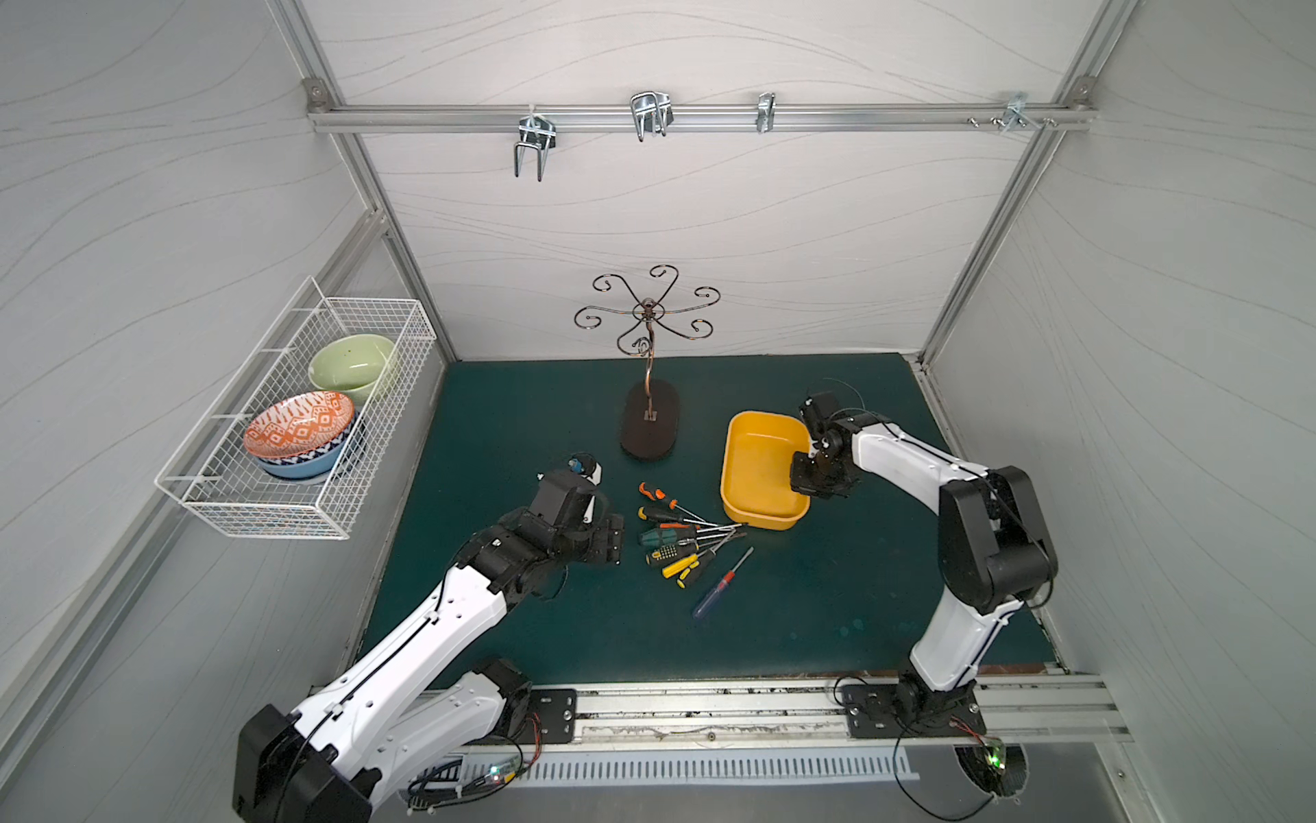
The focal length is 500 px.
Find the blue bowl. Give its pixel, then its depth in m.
(319, 462), 0.583 m
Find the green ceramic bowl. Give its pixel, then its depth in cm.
(353, 364), 75.0 cm
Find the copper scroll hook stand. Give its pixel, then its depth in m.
(637, 339), 0.798 m
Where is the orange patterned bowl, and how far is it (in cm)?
(314, 419), 65.7 cm
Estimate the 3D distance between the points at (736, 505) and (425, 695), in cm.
57.4
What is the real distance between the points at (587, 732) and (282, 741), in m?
0.45
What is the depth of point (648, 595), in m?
0.88
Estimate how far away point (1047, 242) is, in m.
0.89
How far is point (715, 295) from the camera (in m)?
0.88
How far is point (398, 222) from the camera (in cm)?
97.6
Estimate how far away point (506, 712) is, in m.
0.65
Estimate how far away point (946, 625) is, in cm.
58.9
